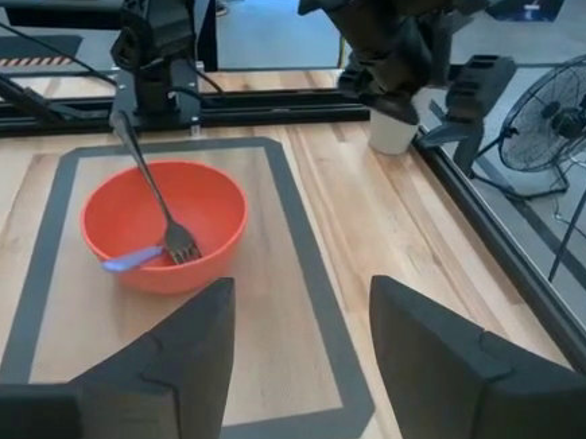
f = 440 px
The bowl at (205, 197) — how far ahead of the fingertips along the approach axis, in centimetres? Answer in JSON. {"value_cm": 34.6}
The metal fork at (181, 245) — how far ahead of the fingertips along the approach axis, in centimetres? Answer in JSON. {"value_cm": 29.0}
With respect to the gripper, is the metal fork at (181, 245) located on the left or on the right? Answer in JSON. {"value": "left"}
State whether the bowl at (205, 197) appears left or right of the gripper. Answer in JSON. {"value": "left"}
